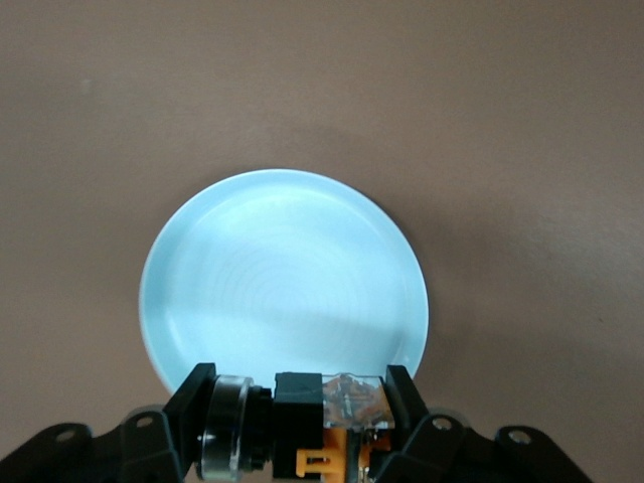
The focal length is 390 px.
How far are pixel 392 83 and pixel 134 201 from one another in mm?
184

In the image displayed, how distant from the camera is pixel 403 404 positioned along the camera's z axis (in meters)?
0.13

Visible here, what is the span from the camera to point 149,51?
24.4 cm

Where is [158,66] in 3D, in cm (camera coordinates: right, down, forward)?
(-10.6, -11.3, 24.5)

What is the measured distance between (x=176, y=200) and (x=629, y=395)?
32.6 cm

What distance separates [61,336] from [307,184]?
21.4cm

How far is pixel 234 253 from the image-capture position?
0.821ft

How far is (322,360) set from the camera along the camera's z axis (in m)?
0.26

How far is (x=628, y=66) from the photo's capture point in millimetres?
223

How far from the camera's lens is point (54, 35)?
24.7 centimetres

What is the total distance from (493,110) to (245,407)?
0.21 meters

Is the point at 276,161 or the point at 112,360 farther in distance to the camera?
the point at 112,360

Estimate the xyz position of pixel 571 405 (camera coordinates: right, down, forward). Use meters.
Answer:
(0.165, 0.107, 0.259)

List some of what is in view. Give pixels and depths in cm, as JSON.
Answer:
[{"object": "plate", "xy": [282, 272], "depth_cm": 25.0}, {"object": "orange switch", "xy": [332, 417], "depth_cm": 12.7}]

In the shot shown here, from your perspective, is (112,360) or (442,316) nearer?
(442,316)

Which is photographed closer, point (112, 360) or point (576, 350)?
point (576, 350)

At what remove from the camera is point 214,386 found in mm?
135

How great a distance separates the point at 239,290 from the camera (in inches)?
10.03
